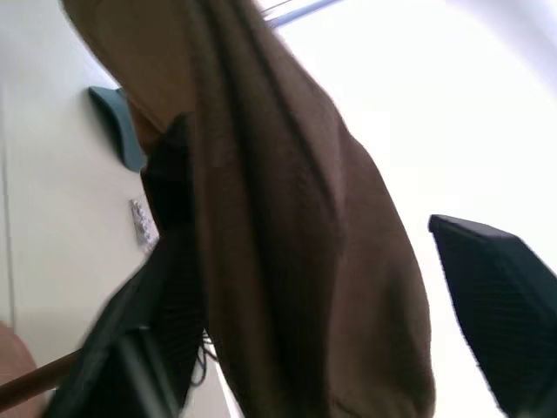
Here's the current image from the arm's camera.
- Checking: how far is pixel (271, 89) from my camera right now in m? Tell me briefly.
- Roughly 0.068 meters from the viewpoint.
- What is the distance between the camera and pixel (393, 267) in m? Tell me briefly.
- Estimated at 0.110 meters.
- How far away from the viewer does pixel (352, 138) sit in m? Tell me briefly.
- The depth is 0.123 meters.
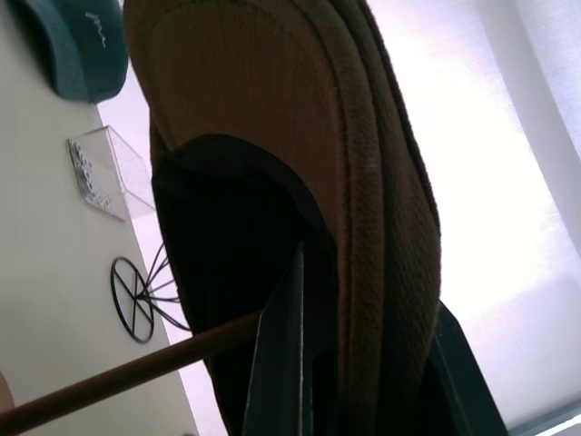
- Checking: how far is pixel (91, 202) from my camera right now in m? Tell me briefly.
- Roughly 0.493 meters from the viewpoint.
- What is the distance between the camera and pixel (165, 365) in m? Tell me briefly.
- Estimated at 0.089 meters.
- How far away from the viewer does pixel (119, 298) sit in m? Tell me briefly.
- The depth is 0.475 meters.
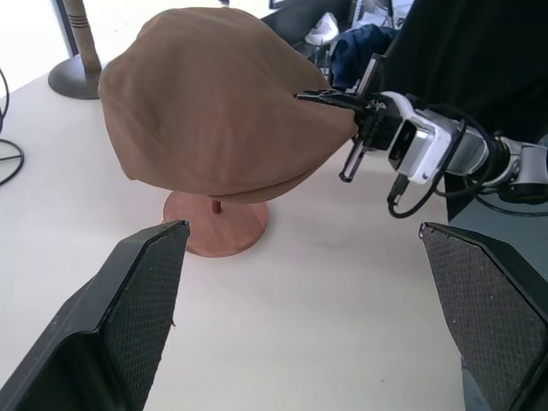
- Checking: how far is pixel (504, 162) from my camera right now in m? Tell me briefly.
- Roughly 0.389 meters from the viewpoint.
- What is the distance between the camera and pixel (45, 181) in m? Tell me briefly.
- Estimated at 0.464 meters.
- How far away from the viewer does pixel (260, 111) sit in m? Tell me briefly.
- The depth is 0.268 meters.
